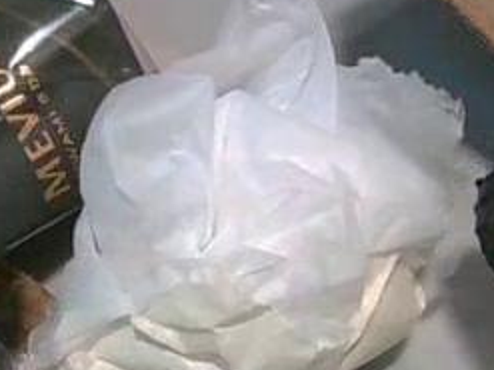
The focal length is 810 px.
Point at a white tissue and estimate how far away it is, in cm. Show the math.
Pixel: (271, 185)
Endpoints: (83, 181), (420, 291)
Span in pixels = sqrt((420 - 83)^2 + (291 - 181)^2) = 354 px
True span: about 4.6 cm
Depth = focal length * true span / span in pixels = 810 * 4.6 / 354 = 10.5 cm
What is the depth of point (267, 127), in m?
0.105
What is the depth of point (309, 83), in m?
0.111
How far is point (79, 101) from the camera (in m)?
0.121
